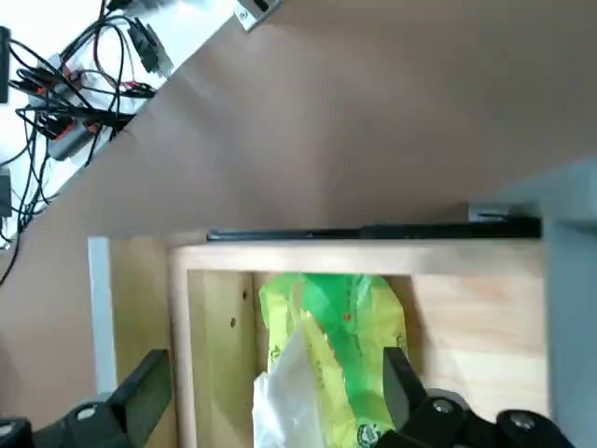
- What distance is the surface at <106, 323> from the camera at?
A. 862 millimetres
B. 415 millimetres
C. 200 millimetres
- C. 200 millimetres
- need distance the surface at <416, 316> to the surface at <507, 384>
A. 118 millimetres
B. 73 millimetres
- B. 73 millimetres
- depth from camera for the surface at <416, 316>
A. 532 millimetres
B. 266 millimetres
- B. 266 millimetres
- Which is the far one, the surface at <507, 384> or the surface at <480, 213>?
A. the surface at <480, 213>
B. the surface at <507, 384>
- A. the surface at <480, 213>
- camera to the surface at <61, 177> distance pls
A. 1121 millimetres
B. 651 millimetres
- B. 651 millimetres
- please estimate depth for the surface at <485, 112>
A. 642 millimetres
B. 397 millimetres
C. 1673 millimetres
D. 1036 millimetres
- B. 397 millimetres
